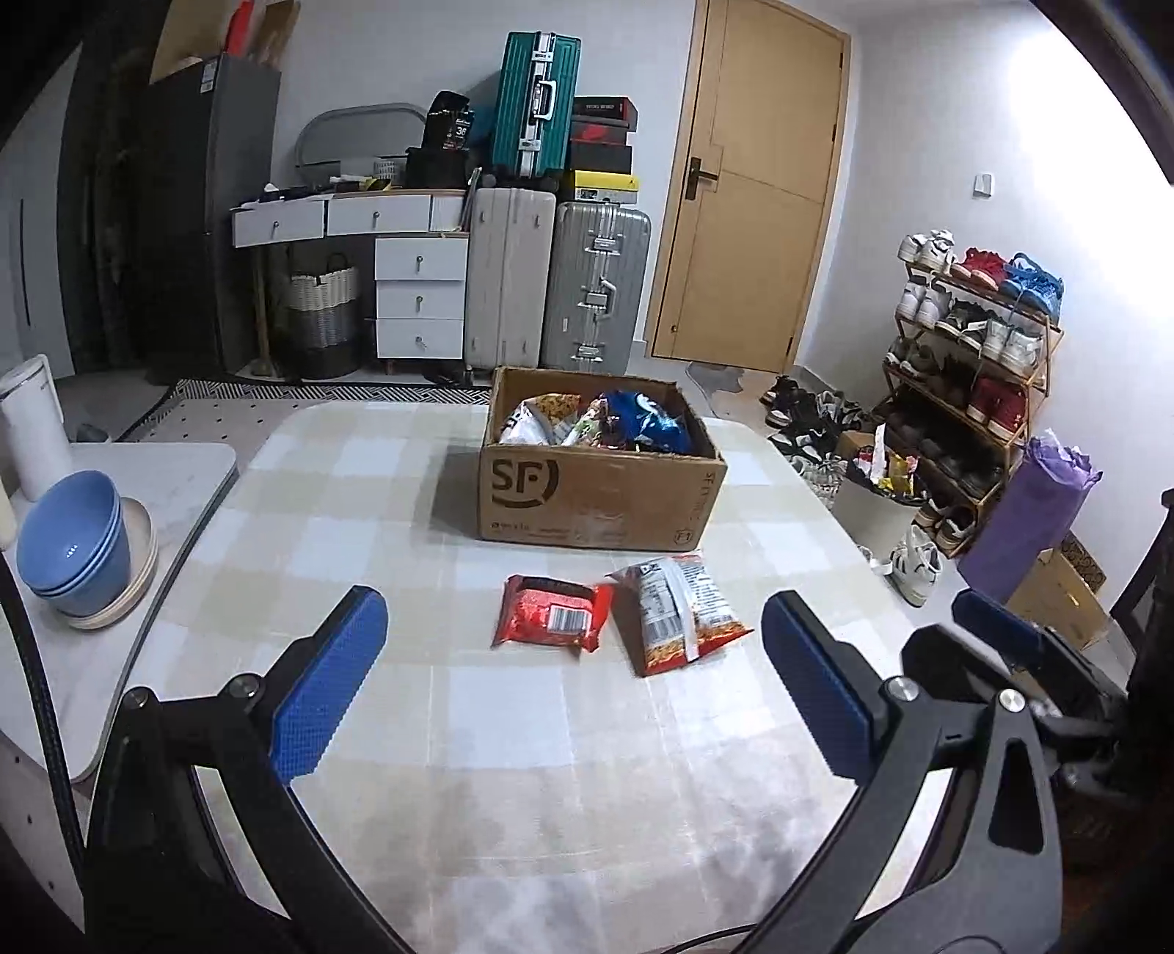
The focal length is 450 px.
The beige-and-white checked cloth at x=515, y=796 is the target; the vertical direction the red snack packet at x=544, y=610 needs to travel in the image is down.
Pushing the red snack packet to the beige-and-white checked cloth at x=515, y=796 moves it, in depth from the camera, closer
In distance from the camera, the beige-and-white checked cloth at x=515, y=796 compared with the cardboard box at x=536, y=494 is closer.
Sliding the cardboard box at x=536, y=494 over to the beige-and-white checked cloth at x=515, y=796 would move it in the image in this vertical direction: down.
